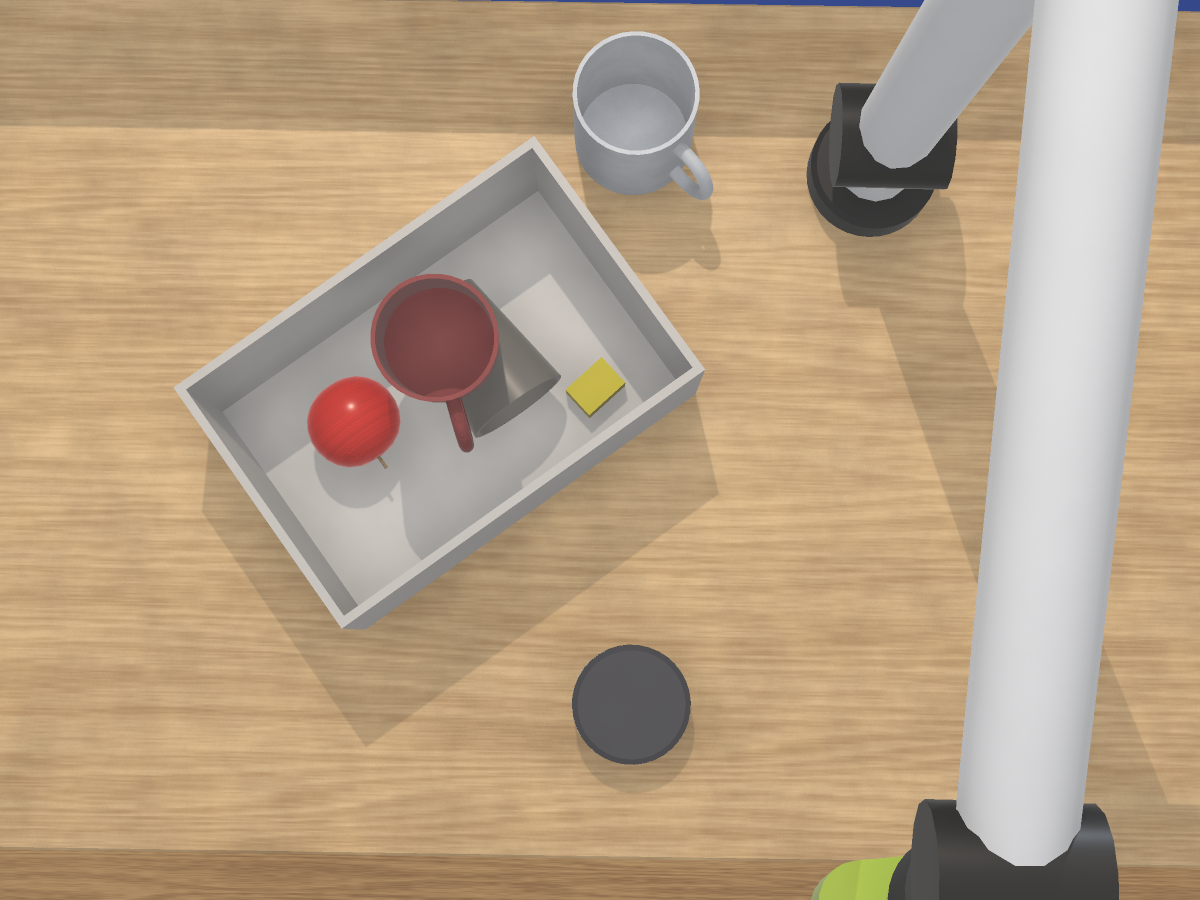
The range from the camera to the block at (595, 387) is 1.30m.
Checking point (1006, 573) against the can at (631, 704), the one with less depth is point (1006, 573).
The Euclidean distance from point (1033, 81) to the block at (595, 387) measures 0.63m.
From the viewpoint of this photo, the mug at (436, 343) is 1.24m away.
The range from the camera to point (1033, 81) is 0.70m.
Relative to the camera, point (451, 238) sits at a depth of 1.30m.
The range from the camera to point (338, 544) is 1.31m.
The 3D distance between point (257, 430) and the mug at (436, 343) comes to 0.17m.
